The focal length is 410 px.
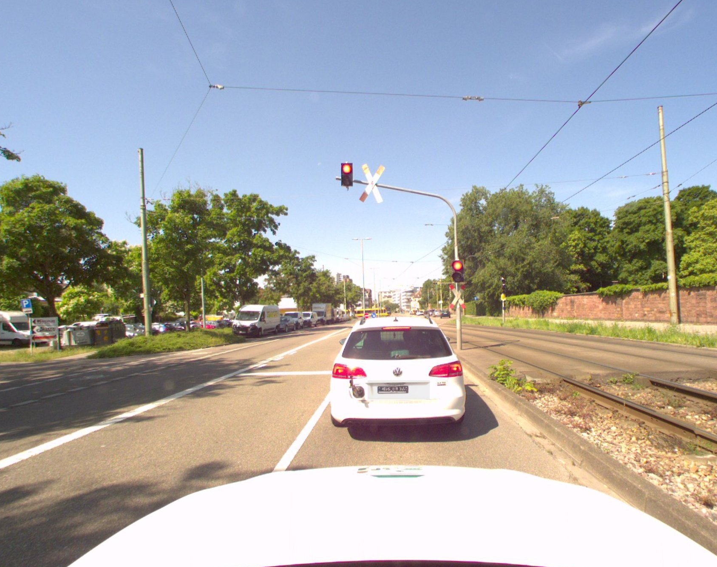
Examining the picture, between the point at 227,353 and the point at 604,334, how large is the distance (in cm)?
1552

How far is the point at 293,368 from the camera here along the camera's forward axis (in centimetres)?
1136

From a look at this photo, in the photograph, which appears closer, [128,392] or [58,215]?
[128,392]

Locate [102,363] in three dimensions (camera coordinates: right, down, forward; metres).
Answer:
(-10.03, 3.15, 16.79)

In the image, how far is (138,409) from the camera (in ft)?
22.4

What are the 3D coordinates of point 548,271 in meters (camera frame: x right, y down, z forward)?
(23.29, -1.37, 48.98)

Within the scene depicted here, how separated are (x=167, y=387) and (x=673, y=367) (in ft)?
34.7

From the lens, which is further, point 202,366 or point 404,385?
point 202,366

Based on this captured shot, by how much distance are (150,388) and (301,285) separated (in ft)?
152

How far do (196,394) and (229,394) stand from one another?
81 cm

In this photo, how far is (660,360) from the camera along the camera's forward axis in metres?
8.86

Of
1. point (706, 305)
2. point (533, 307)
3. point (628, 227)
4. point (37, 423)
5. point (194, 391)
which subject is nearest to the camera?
point (37, 423)

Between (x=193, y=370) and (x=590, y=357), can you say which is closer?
(x=590, y=357)

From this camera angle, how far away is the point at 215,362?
46.2 ft

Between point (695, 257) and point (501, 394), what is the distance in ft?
260

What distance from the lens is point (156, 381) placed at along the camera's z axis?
10.3 metres

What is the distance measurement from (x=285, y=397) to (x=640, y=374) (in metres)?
6.60

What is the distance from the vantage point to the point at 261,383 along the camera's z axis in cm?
899

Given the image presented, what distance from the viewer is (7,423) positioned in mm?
6591

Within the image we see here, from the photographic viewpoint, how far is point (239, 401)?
23.4 ft

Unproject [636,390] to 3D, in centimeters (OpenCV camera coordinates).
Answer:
(496, 188, 692)

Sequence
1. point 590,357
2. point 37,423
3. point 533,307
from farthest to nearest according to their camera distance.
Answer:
1. point 533,307
2. point 590,357
3. point 37,423

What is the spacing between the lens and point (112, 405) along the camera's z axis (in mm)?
7387
